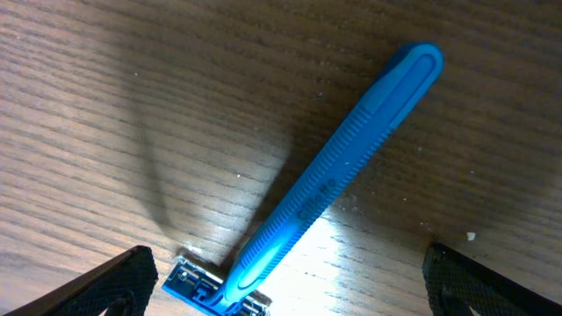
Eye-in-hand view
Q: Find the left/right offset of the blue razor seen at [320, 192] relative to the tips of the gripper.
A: Right: 11 mm
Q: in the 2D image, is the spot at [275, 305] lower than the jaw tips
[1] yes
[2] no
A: 1
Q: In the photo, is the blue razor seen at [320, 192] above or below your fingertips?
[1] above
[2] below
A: 1
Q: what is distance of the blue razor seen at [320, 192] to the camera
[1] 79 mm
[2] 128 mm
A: 1
